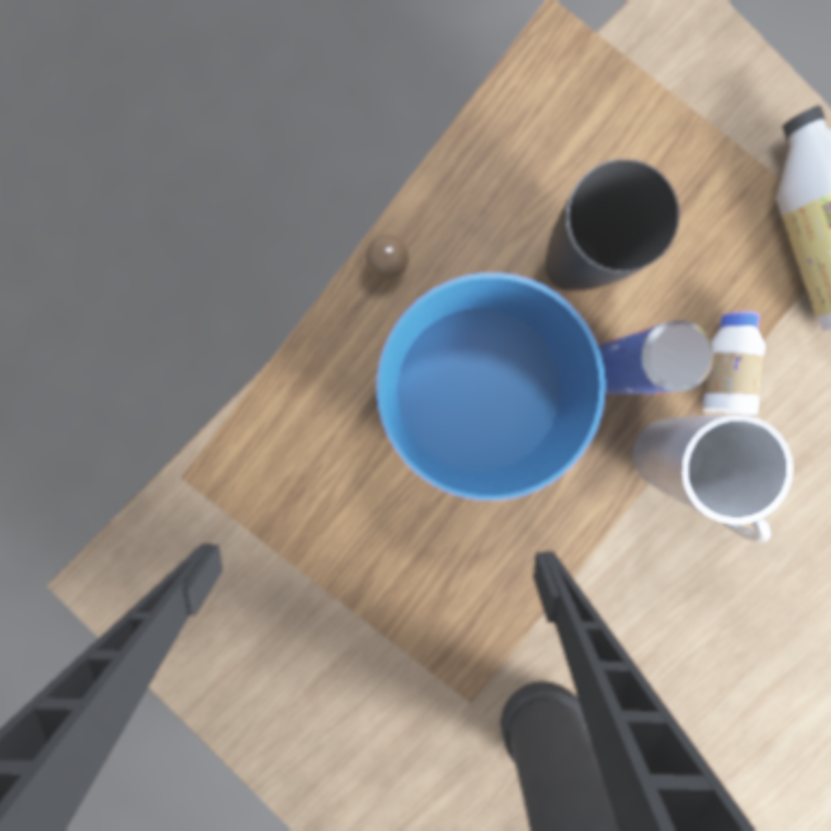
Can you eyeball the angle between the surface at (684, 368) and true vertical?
roughly 90°

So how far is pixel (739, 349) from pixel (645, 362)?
roughly 0.156 m

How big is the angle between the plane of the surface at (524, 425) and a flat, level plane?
roughly 0°

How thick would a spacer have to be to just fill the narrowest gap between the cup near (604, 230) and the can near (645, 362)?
roughly 0.043 m

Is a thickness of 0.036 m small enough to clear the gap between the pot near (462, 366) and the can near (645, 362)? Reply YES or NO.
NO

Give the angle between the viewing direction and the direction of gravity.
roughly 2°

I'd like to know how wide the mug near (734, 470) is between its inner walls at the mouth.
roughly 0.080 m

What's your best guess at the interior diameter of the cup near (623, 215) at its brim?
roughly 0.081 m

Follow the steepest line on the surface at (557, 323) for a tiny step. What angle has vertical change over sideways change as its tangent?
roughly 86°

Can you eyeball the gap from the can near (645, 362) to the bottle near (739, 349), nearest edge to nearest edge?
roughly 0.061 m

